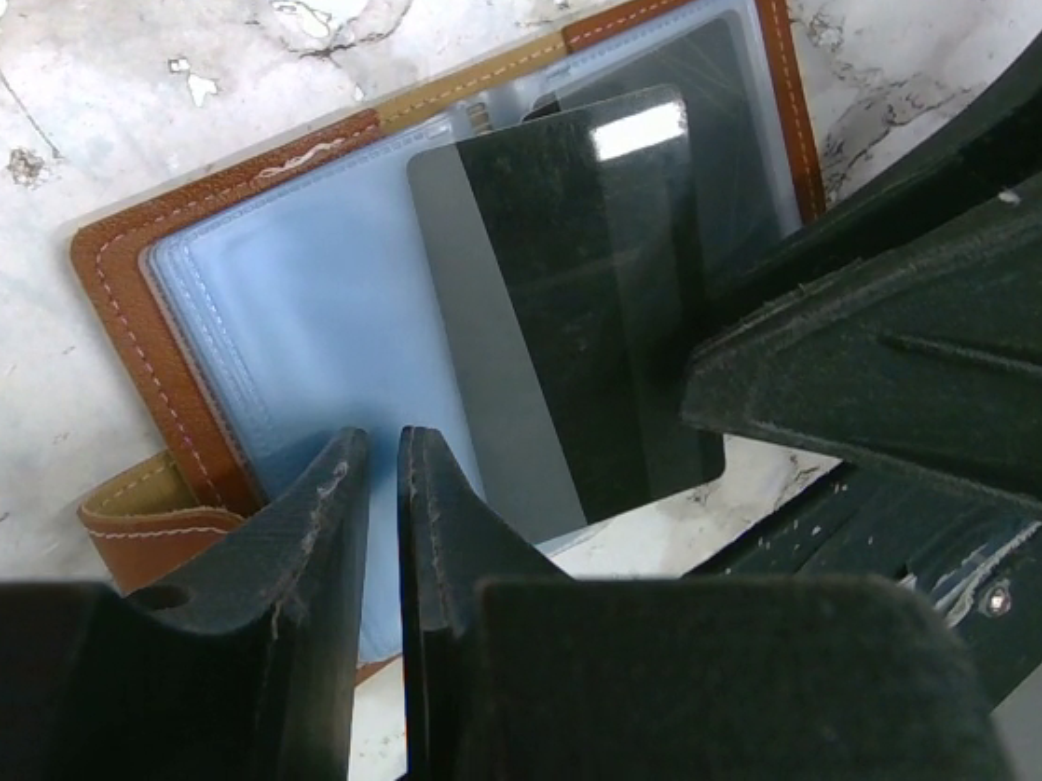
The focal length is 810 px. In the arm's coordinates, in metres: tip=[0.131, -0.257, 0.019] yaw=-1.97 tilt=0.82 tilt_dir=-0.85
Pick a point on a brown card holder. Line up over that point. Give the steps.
Brown card holder: pixel (174, 502)
Spot straight below the gripper: (366, 431)
Offset right in the image ≈ -0.037 m
Offset up in the image ≈ -0.008 m
Image right, in the arm's axes = (cos(yaw), sin(yaw)) = (cos(-1.97), sin(-1.97)) = (-0.389, -0.921)
Image up, in the arm's axes = (-sin(yaw), cos(yaw)) = (0.921, -0.389)
Move = offset right × image right + offset up × image up = -0.037 × (-0.389, -0.921) + (-0.008) × (0.921, -0.389) = (0.007, 0.037) m
Target = tip + move = (0.131, -0.257) + (0.007, 0.037) = (0.138, -0.220) m
Length of the move = √(0.007² + 0.037²) = 0.038 m
Already lined up (within 0.02 m)? 0.038 ≥ 0.02, so no
